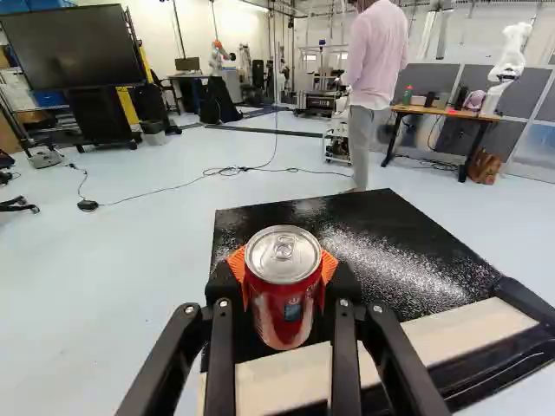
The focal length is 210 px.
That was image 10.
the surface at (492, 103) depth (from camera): 2.1m
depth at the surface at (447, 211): 1.9m
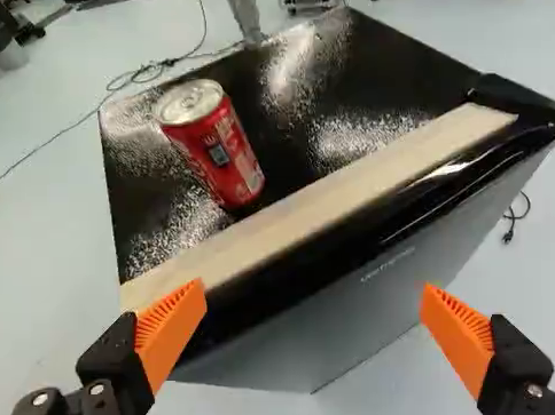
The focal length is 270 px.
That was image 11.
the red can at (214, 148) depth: 0.3m
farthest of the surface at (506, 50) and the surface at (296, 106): the surface at (506, 50)
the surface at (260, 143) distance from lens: 0.4m
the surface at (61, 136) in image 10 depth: 3.6m
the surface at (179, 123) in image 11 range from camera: 0.3m
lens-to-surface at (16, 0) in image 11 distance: 5.5m
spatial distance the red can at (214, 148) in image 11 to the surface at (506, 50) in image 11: 2.3m
